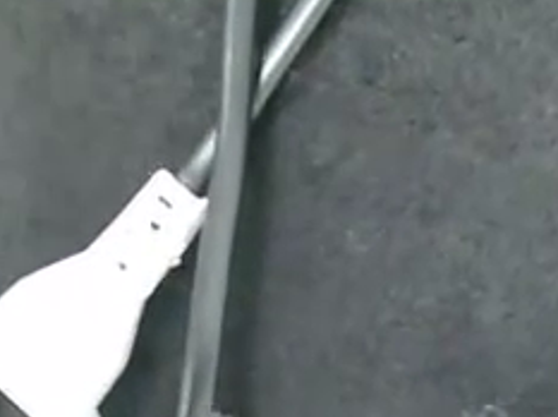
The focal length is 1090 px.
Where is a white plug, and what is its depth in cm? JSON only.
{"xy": [51, 341], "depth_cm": 15.1}
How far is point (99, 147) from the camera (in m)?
0.158
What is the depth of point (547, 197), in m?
0.151
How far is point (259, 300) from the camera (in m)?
0.157
